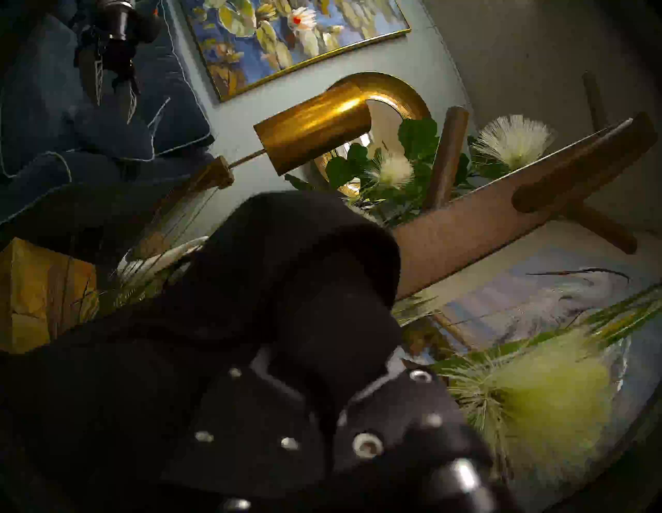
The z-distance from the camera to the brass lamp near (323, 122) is 890 mm.
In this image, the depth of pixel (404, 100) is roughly 1378 mm.
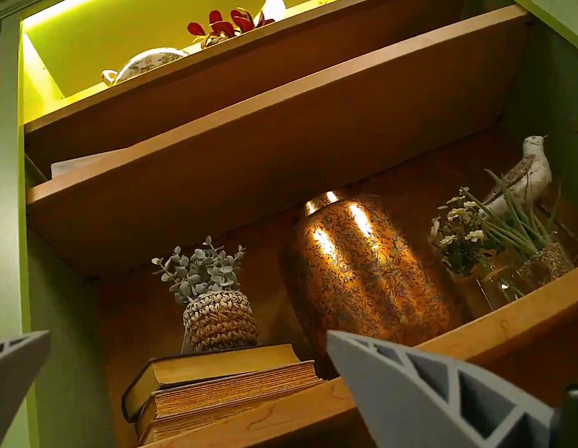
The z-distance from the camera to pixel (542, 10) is 624 mm.
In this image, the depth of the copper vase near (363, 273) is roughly 546 mm.
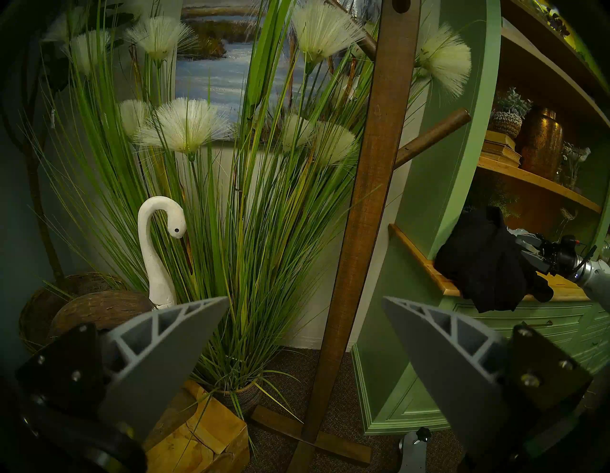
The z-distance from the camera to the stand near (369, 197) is 385 mm.
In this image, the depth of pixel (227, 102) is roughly 739 mm.
